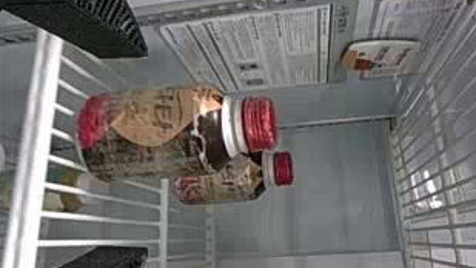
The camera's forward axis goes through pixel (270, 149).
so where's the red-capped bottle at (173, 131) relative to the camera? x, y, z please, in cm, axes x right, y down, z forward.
[-6.1, -1.1, 20.9]
